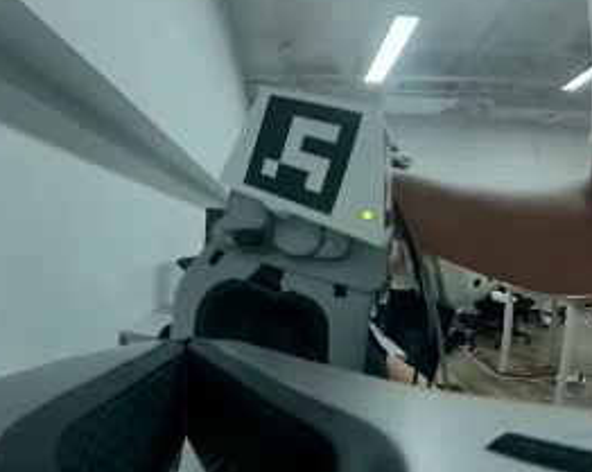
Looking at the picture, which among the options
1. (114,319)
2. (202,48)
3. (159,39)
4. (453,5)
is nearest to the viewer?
(159,39)

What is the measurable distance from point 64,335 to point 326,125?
3.155ft

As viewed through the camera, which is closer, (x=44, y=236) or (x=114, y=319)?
(x=44, y=236)

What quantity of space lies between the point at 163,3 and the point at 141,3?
9.69 inches

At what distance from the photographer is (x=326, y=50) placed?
3606 millimetres

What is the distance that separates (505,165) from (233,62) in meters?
3.90

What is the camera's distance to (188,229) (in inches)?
82.70

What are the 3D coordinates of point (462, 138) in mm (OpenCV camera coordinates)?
(2315, -1222, 4597)

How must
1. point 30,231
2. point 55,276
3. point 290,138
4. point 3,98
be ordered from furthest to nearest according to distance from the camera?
point 55,276, point 30,231, point 3,98, point 290,138

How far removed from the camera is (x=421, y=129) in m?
4.59

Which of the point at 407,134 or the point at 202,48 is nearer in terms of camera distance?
the point at 202,48

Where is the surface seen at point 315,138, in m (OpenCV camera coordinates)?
(0.011, -0.050, 0.177)

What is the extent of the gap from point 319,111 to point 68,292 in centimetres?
94.0

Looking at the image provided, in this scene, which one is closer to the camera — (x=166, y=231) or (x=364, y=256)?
(x=364, y=256)

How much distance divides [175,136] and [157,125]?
19.4cm

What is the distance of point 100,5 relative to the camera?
0.58m

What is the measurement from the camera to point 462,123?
4.62 metres

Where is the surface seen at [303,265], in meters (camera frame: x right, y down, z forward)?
(0.005, 0.017, 0.210)

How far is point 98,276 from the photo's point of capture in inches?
39.09

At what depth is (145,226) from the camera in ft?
4.55

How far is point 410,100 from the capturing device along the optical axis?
4222mm

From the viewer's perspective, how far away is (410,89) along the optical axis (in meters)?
4.10

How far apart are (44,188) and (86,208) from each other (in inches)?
8.57
